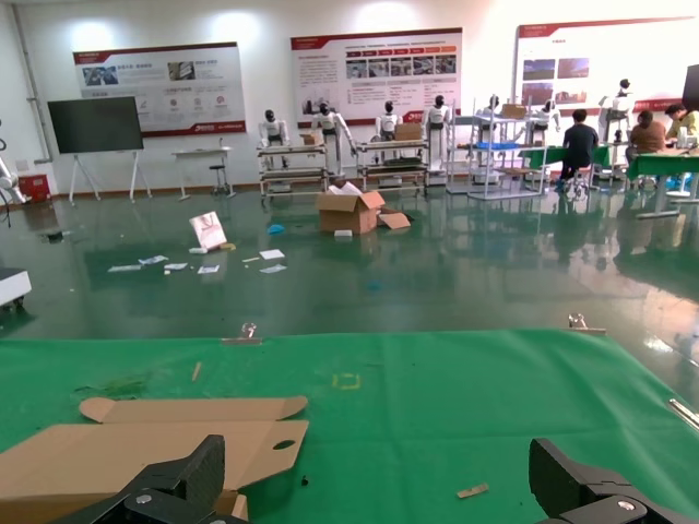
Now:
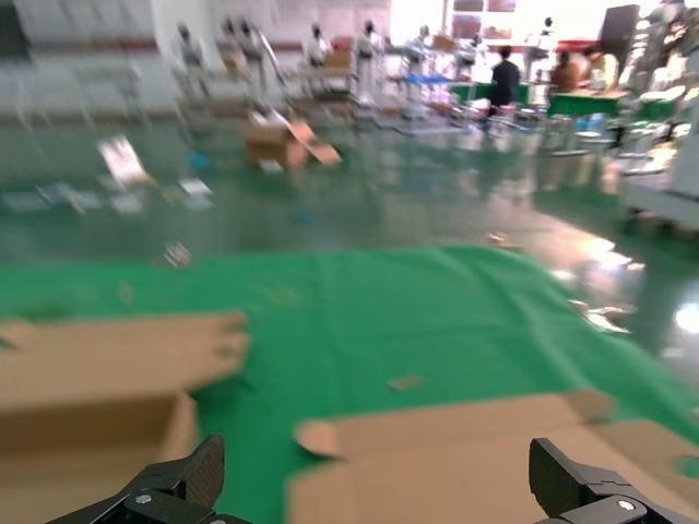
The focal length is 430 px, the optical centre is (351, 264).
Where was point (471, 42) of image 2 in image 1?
[543, 108]
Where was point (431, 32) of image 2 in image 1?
[501, 101]
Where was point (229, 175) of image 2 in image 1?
[304, 242]
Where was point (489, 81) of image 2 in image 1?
[562, 144]
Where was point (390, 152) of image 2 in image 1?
[462, 217]
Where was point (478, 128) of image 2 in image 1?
[555, 191]
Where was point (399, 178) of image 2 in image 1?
[471, 243]
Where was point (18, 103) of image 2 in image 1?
[131, 182]
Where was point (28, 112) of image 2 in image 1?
[137, 189]
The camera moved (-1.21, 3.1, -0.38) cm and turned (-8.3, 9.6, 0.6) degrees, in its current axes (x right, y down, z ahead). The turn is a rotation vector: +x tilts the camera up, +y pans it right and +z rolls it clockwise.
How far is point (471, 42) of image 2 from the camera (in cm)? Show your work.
In image 1: (543, 108)
Lens distortion: small
Corrected for the turn = (543, 108) rotated by (8.3, -9.6, -0.6) degrees = (469, 43)
Parallax in x = 469 - 471 = -2 px, too small to triangulate
Depth ≈ 612.3 cm
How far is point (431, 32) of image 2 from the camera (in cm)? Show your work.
In image 1: (501, 101)
Lens distortion: small
Corrected for the turn = (501, 101) rotated by (8.3, -9.6, -0.6) degrees = (429, 33)
Parallax in x = 429 - 431 = -2 px, too small to triangulate
Depth ≈ 634.2 cm
